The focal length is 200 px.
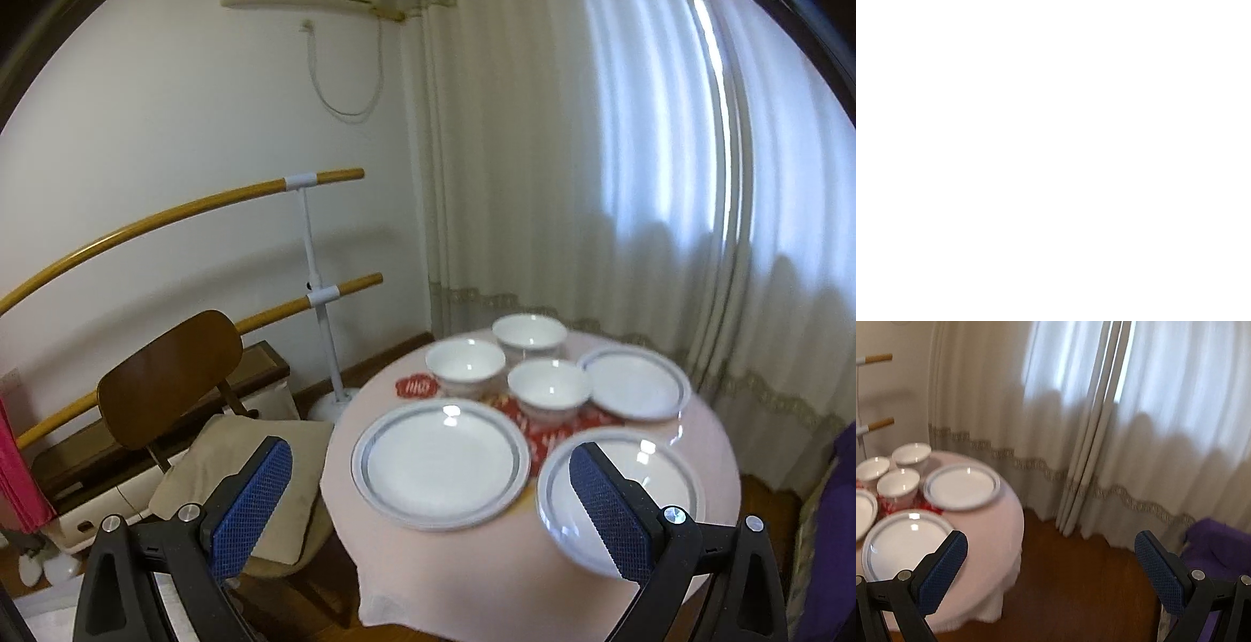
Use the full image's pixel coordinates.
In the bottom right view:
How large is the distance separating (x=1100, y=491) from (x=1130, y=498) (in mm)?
179

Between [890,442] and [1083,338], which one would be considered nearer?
[1083,338]

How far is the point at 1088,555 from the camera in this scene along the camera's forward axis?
1.204m

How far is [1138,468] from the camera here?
0.994m

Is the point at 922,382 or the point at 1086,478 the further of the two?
the point at 922,382

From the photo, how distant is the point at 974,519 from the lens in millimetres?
410

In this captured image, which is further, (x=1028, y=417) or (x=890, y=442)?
(x=890, y=442)

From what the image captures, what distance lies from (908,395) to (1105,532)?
196.0 cm

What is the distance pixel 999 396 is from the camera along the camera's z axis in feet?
3.778

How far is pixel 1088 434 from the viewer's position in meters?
0.960

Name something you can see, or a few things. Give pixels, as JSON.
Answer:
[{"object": "purple cloth", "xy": [1227, 553]}]

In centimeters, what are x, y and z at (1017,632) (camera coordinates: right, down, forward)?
(-16.5, 70.0, 72.1)

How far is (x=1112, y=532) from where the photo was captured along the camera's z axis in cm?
124.5

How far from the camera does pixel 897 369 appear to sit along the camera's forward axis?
1.084 metres

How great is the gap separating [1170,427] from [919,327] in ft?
6.649

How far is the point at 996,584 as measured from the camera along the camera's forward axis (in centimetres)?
28.3

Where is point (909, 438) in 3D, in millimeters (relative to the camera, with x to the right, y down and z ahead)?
(-1359, -393, 1498)

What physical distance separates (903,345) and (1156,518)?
7.480 ft
